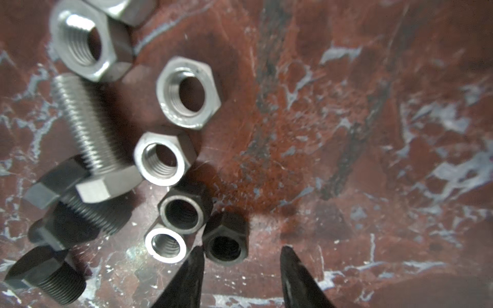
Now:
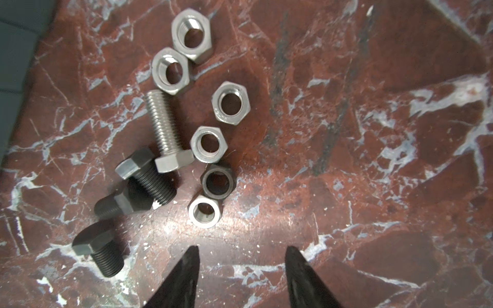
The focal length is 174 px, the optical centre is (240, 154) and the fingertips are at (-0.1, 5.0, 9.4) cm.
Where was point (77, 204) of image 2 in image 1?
[19, 220]
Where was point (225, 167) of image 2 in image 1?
[191, 191]
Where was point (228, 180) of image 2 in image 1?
[196, 210]
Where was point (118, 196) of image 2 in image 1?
[40, 229]
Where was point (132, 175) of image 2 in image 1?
[56, 201]
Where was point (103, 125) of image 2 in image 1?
[22, 125]
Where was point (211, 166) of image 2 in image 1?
[170, 191]
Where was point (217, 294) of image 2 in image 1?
out of view
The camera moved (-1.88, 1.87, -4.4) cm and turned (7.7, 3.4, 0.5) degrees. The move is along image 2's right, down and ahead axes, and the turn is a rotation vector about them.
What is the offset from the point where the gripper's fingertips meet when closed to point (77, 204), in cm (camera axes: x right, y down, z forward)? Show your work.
Match in image 1: (19, 220)
Lens distortion: small
Corrected for the turn = (19, 220) rotated by (-7.7, -3.4, -0.5) degrees = (-27, 258)
Shift in x = -27 - 77 = -104 px
Pixels from centre = -27 - 240 = -267 px
Depth = (focal length × move right - pixels from centre × move ahead) / shift = (174 × (-1.88) - (-267) × (-4.4)) / (-104) = (-327.12 - 1174.8) / (-104) = -1501.92 / (-104) = 14.4 cm
Right of the camera ≈ -13.5 cm
Down from the camera ≈ 3.8 cm
From the fingertips = (right, down, depth) - fingertips = (-13.5, 3.8, 14.4) - (-0.1, 5.0, 9.4) = (-13.4, -1.2, 5.0) cm
Between the fingers? no
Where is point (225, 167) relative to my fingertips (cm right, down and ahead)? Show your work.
Match in image 1: (191, 191)
Lens distortion: small
Corrected for the turn = (191, 191) rotated by (-7.7, -3.4, -0.5) degrees = (178, 218)
Shift in y = 218 - 167 = 51 px
Pixels from centre = 218 - 154 = 64 px
Depth = (focal length × move down - pixels from centre × move ahead) / shift = (174 × 1.87 - 64 × (-4.4)) / 51 = (325.38 - (-281.6)) / 51 = 606.98 / 51 = 11.9 cm
Right of the camera = (x - centre x) × depth / focal length = (225 - 240) × 11.9 / 174 = -1.0 cm
Down from the camera = (y - centre y) × depth / focal length = (167 - 154) × 11.9 / 174 = 0.9 cm
From the fingertips = (right, down, depth) - fingertips = (-1.0, 0.9, 11.9) - (-0.1, 5.0, 9.4) = (-0.9, -4.1, 2.5) cm
Between the fingers? no
